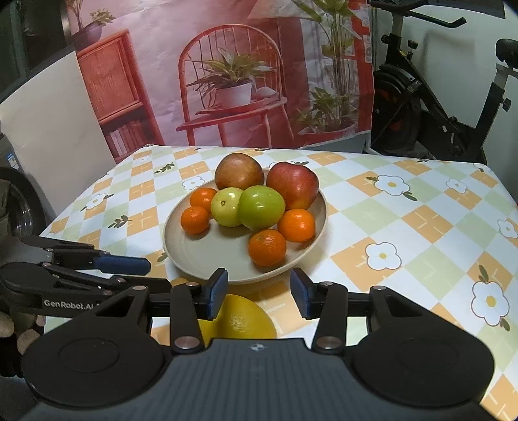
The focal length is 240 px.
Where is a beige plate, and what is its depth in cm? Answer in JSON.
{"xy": [220, 247], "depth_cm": 27.3}
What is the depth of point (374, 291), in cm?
8.6
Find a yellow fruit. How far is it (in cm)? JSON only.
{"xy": [242, 319], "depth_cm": 15.2}
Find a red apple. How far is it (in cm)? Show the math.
Pixel: (295, 181)
Edges: (277, 163), (311, 204)
Size in the image = √((311 - 277)² + (204 - 163)²) = 53 px
Actual size ≈ 6.1 cm
Depth = focal length × actual size / size in the image = 240 × 6.1 / 53 = 27.6 cm
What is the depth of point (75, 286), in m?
0.119
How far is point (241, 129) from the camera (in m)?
0.931
